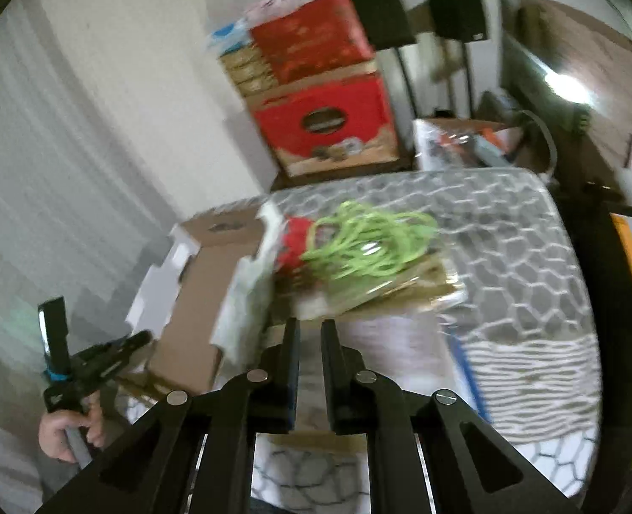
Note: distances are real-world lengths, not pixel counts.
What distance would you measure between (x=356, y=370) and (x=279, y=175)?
31.41 inches

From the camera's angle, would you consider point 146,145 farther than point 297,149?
No

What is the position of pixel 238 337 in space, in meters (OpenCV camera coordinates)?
(-0.071, 0.075, 0.228)

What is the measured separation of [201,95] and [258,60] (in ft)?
0.718

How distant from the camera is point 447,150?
586mm

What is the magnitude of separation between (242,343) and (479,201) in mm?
312

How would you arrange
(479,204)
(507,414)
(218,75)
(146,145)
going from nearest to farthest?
(507,414) < (479,204) < (146,145) < (218,75)

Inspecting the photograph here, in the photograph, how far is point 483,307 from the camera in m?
0.202

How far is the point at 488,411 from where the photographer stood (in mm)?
147

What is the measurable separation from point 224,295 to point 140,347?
0.139 metres

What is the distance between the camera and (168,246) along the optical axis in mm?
556

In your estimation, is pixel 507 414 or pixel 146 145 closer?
pixel 507 414

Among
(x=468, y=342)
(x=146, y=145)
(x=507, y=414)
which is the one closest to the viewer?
(x=507, y=414)

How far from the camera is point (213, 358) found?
0.268 m

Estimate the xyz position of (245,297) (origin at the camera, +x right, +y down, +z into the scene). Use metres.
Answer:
(-0.067, 0.038, 0.242)

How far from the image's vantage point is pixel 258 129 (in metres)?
0.735

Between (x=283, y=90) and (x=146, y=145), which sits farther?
(x=283, y=90)

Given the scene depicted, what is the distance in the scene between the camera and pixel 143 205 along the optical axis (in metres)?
0.460

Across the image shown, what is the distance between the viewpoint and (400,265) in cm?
23.1

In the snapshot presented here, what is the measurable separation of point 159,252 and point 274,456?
55.0cm

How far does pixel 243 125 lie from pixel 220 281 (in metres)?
0.552

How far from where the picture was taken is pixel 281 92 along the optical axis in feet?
2.030

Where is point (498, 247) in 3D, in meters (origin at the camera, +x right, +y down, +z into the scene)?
(0.195, -0.010, 0.229)
